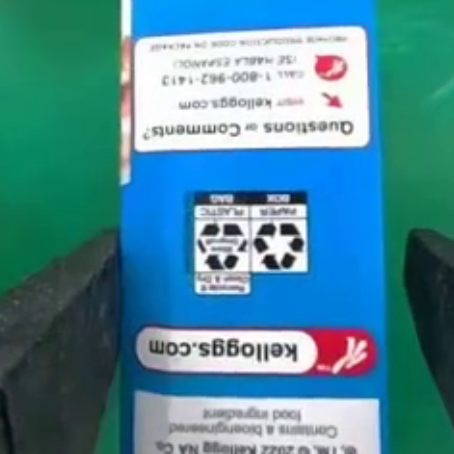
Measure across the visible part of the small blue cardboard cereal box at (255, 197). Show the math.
Physical size ≈ 3.7 cm
Endpoints: (123, 198), (382, 197)
Size in the image = √((382 - 123)² + (198 - 197)²) = 259 px
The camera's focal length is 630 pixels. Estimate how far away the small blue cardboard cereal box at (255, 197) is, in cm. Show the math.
Depth = focal length · physical size / size in the image = 630 · 3.7 / 259 = 9.0 cm
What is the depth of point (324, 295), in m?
0.086
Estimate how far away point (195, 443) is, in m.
0.087
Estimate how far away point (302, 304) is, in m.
0.087
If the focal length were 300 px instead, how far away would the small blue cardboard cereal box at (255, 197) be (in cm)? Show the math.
Depth = focal length · physical size / size in the image = 300 · 3.7 / 259 = 4.3 cm
